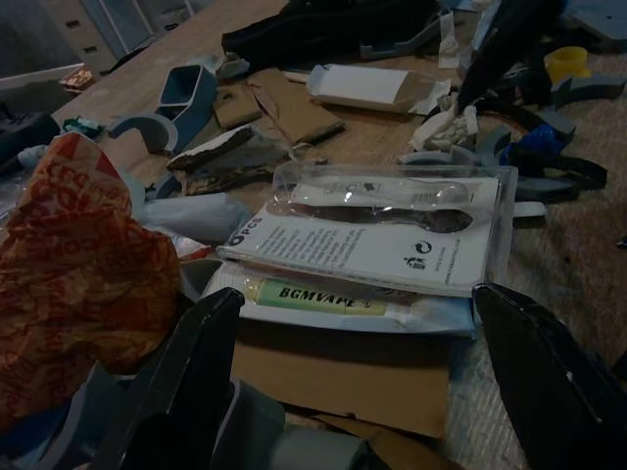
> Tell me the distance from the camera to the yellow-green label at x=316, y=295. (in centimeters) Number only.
18.7
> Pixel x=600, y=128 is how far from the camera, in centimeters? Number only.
26.0
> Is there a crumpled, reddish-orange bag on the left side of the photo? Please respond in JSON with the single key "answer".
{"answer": "yes"}
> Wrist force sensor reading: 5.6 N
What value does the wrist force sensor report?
5.6 N
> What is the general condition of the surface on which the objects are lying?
The surface is cluttered with assorted packaging, cardboard and plastic pieces.
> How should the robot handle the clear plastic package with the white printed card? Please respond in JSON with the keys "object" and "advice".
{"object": "clear plastic package with white printed card", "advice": "Grip it gently by its edges to avoid crushing the thin plastic."}
